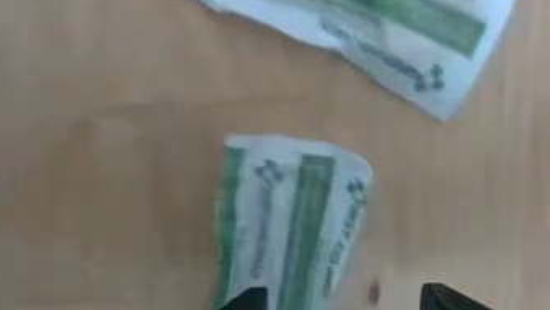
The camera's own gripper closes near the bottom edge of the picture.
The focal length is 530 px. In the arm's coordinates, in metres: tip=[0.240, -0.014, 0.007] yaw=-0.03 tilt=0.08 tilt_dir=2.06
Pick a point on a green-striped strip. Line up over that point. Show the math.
Green-striped strip: at (315, 165)
Where the gripper would land: (338, 284)
Offset right in the image: about -0.006 m
Offset up in the image: about 0.027 m
Image right, in the arm's axes = (cos(yaw), sin(yaw)) = (cos(-0.03), sin(-0.03)) = (1.000, -0.030)
Image up, in the arm's axes = (-sin(yaw), cos(yaw)) = (0.030, 1.000)
Move = offset right * image right + offset up * image up = -0.006 * (1.000, -0.030) + 0.027 * (0.030, 1.000) = (-0.005, 0.027) m
New position = tip + move = (0.240, -0.014) + (-0.005, 0.027) = (0.235, 0.013) m
Length of the move = sqrt((-0.005)^2 + 0.027^2) = 0.027 m
Lined up before moving (within 0.02 m)? 0.027 >= 0.02, so no
